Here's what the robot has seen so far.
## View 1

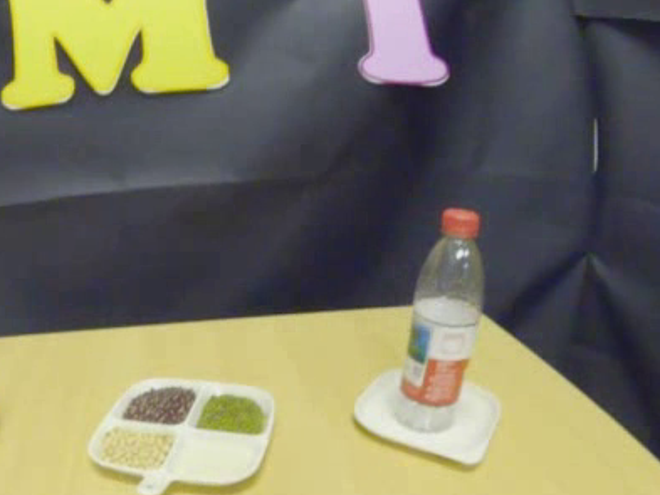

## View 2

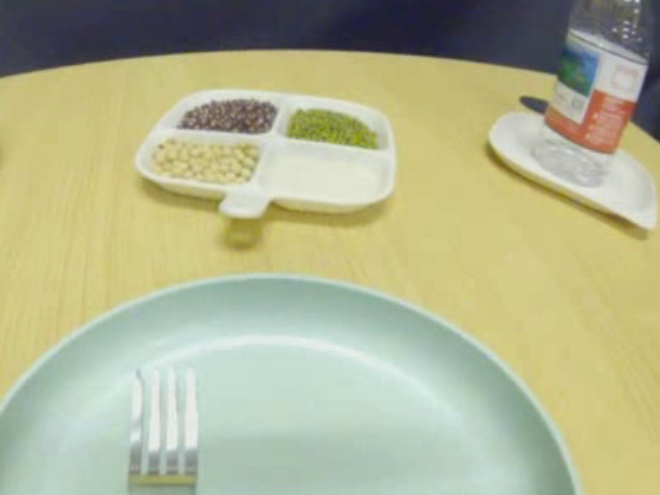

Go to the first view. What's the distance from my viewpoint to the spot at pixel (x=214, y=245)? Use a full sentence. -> Seen from the camera, the spot at pixel (x=214, y=245) lies at a depth of 84.3 centimeters.
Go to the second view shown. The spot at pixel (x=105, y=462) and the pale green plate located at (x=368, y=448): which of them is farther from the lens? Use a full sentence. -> Looking at the spot at pixel (x=105, y=462) and the pale green plate located at (x=368, y=448), the one further back is the pale green plate located at (x=368, y=448).
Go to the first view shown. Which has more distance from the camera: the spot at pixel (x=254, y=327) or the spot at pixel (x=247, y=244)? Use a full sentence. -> Between the spot at pixel (x=247, y=244) and the spot at pixel (x=254, y=327), the more distant from the lens is the spot at pixel (x=247, y=244).
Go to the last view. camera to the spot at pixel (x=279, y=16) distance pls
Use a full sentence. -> The spot at pixel (x=279, y=16) has a depth from the camera of 68.1 centimeters.
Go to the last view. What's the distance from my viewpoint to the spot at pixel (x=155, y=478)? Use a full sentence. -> Looking through the camera, the spot at pixel (x=155, y=478) is about 15.3 centimeters away.
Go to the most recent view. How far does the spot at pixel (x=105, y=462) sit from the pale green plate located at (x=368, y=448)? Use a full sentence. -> Measured point to point, the pale green plate located at (x=368, y=448) and the spot at pixel (x=105, y=462) are 9.3 centimeters apart.
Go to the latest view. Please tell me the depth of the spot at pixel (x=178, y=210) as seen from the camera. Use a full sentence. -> The spot at pixel (x=178, y=210) is at a depth of 30.5 centimeters.
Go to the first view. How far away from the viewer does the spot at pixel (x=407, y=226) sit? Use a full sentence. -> The camera is separated from the spot at pixel (x=407, y=226) by 96.3 centimeters.
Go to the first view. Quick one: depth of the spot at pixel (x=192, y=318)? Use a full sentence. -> The photo places the spot at pixel (x=192, y=318) at a depth of 83.6 centimeters.
